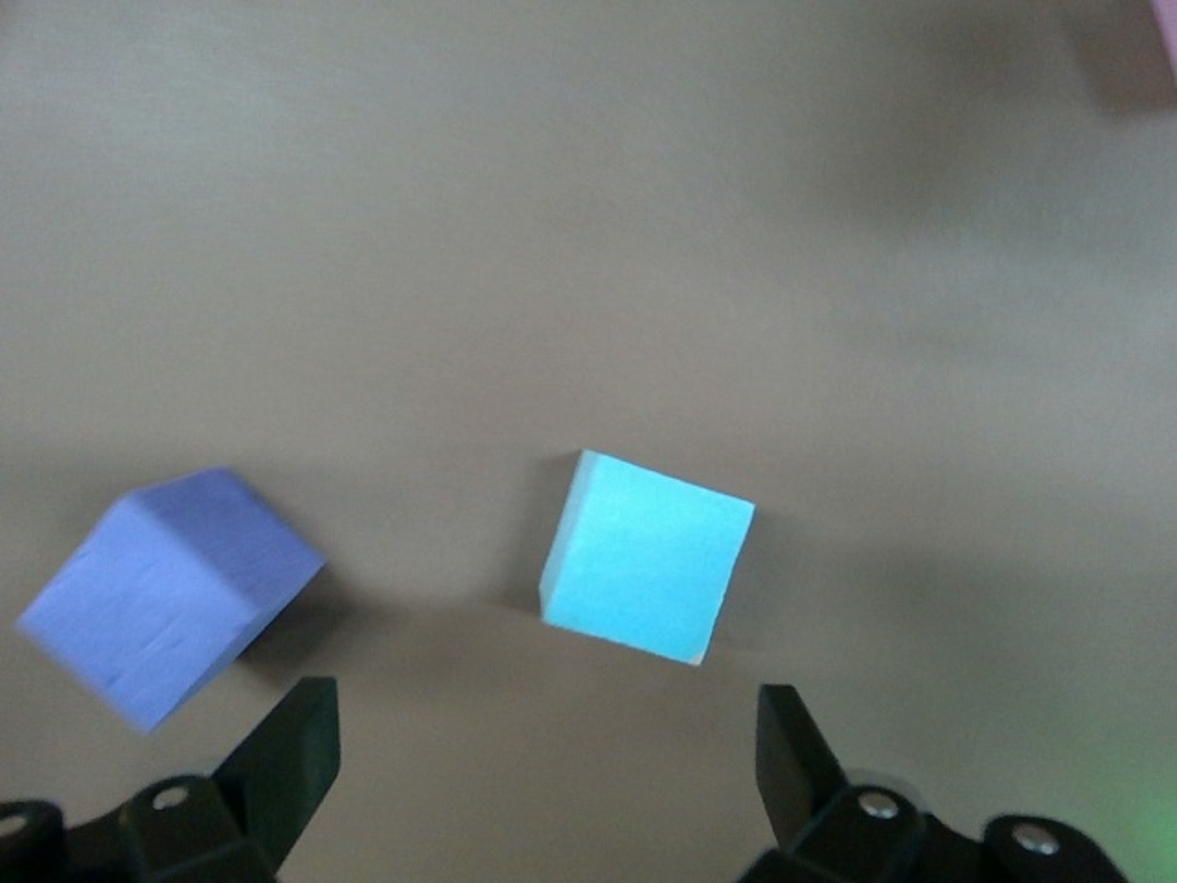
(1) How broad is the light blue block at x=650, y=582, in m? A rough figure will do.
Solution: ~0.06 meters.
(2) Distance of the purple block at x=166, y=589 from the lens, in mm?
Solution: ~236 millimeters.
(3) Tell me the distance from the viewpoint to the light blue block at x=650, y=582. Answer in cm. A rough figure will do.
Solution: ~24 centimeters.
